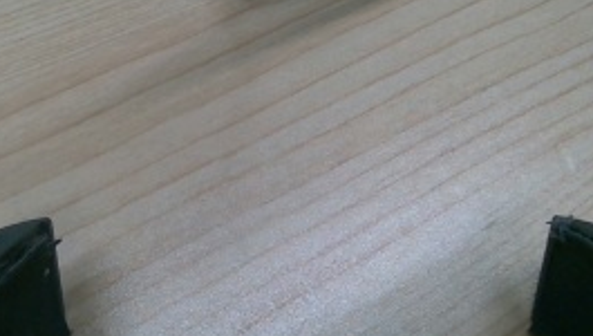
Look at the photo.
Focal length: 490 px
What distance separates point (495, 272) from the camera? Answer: About 4.1 in
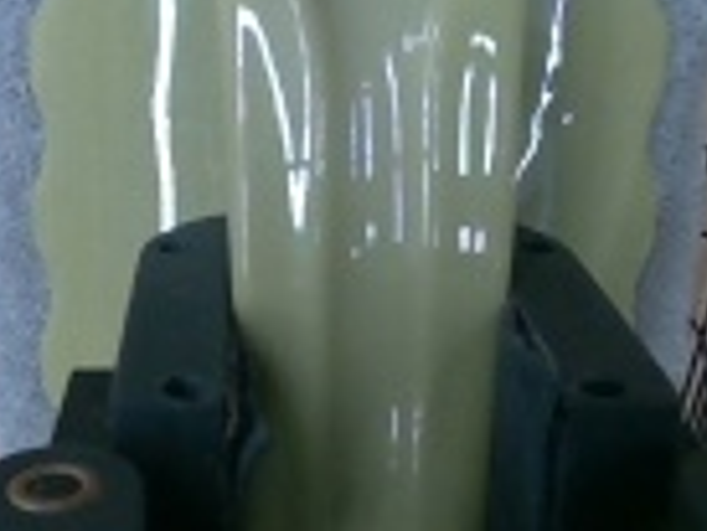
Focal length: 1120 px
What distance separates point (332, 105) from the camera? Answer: About 3.4 in
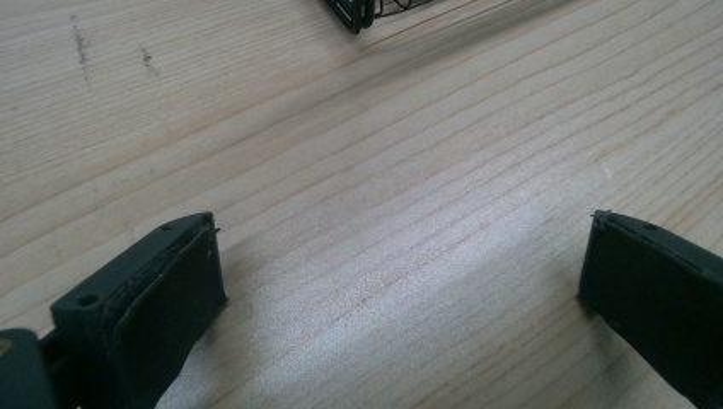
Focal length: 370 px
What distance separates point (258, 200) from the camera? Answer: About 4.3 in
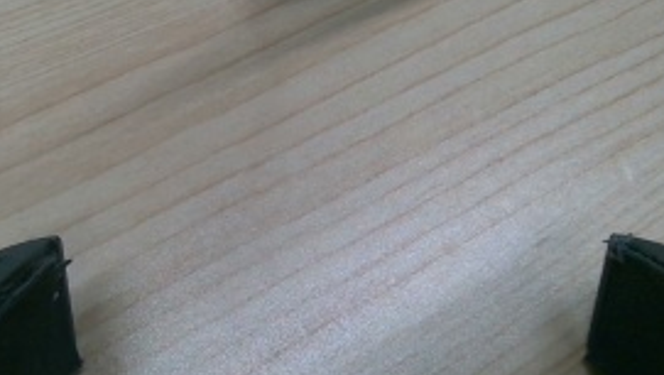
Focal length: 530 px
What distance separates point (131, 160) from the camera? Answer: About 4.4 in
